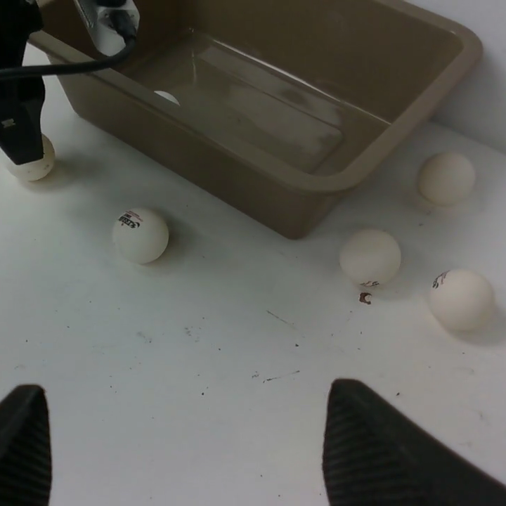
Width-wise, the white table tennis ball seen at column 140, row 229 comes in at 3.8 centimetres.
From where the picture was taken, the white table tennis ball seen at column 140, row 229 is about 43.5 centimetres away.
